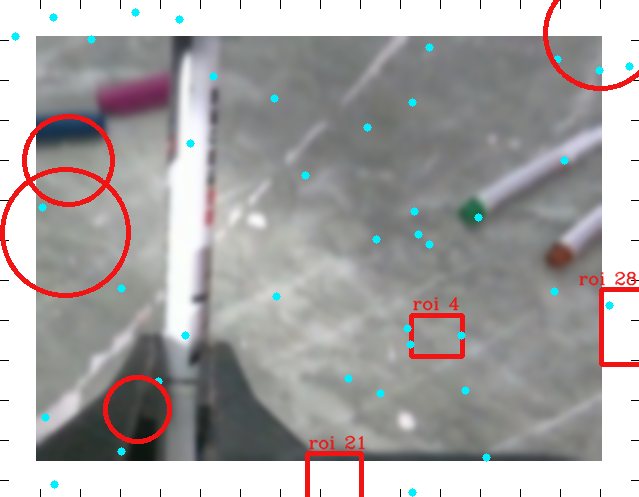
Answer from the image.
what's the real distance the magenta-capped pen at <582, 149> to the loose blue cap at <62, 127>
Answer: 0.249 m
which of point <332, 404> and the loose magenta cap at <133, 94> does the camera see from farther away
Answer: The loose magenta cap at <133, 94>
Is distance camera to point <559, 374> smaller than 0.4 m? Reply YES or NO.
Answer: YES
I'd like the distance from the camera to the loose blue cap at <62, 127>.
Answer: 0.331 m
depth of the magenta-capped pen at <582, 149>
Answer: 0.344 m
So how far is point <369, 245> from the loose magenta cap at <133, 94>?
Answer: 0.140 m
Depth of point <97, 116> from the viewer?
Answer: 0.334 m
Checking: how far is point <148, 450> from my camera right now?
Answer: 0.107 m
